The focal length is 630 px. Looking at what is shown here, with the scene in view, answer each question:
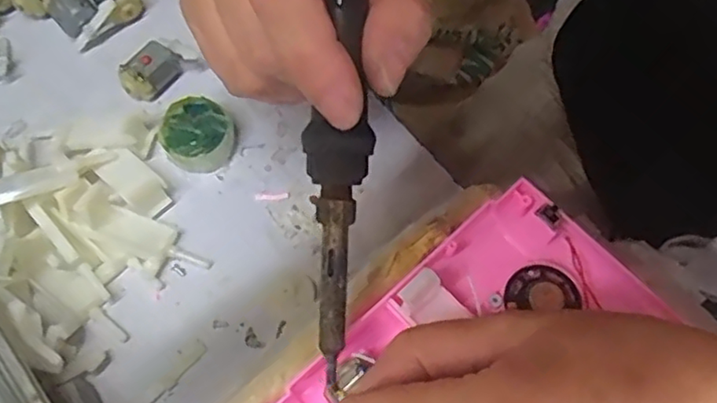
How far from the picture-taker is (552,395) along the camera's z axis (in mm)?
140

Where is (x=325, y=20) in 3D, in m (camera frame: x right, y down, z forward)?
(-0.009, -0.051, 0.177)

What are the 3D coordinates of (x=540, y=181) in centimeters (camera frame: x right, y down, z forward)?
(10.5, -1.2, 36.2)

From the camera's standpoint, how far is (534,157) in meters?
0.368

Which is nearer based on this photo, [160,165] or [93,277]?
[93,277]

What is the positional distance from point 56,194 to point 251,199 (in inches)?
3.25

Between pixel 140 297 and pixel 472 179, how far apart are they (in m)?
0.193

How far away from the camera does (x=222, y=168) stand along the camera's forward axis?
298 mm

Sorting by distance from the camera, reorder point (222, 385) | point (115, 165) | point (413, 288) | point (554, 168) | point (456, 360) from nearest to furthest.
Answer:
point (456, 360), point (413, 288), point (222, 385), point (115, 165), point (554, 168)

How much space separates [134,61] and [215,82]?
40mm

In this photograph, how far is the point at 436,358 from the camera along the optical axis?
0.184 meters

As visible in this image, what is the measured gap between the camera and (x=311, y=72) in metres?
0.179

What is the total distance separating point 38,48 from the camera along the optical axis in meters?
0.327

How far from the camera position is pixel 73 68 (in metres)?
0.324

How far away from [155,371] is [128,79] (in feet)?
0.454

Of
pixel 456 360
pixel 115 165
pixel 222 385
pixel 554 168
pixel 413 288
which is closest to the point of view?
pixel 456 360

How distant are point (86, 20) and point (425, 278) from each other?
0.727ft

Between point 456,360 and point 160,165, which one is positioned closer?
point 456,360

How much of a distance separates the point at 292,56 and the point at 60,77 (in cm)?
19.7

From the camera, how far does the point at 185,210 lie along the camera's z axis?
0.945 feet

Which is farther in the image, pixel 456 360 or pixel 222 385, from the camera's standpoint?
pixel 222 385

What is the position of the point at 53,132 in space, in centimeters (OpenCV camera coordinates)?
(-14.2, -3.2, 29.4)

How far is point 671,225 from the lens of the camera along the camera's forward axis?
0.423 meters
